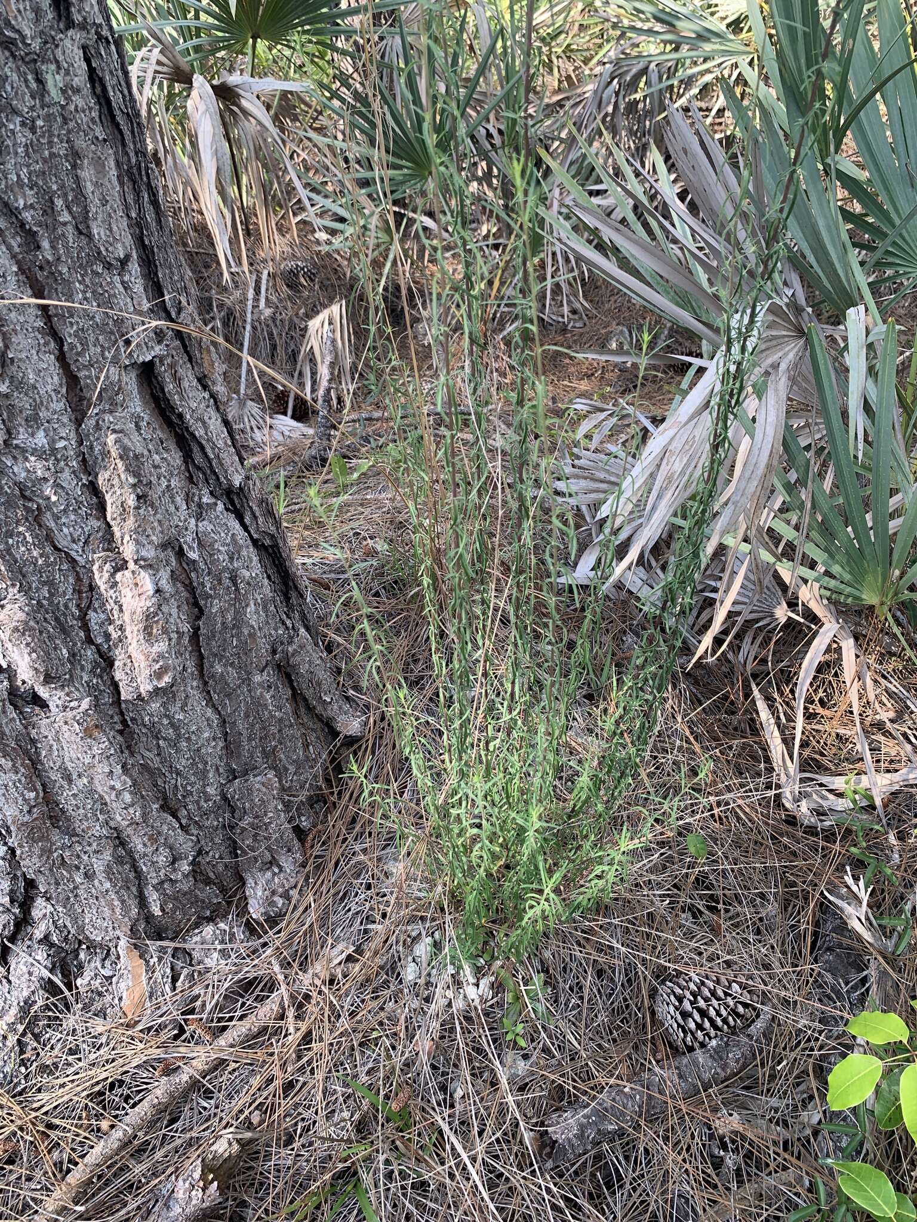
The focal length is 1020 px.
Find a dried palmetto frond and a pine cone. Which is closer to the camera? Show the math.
Dried palmetto frond: pixel (696, 304), depth ≈ 106.3 cm
Pine cone: pixel (702, 1008), depth ≈ 89.9 cm
Depths: 89.9 < 106.3
Answer: pine cone
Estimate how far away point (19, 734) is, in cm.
83.2
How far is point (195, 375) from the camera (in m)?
0.828
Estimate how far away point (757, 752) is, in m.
1.077
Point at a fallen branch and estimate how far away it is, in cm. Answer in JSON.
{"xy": [175, 1091], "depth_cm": 86.2}
